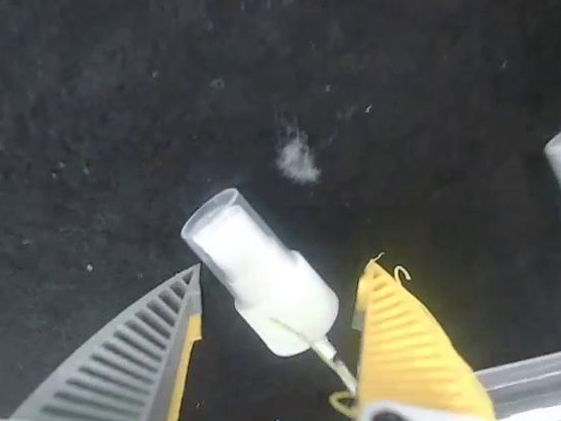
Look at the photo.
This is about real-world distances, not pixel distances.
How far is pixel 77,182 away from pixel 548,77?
12.2 centimeters
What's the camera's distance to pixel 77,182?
12.4 centimeters
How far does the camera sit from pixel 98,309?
14.6 centimeters
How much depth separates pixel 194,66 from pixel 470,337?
4.3 centimeters
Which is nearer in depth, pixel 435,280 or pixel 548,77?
pixel 548,77
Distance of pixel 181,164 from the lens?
12.2 centimeters
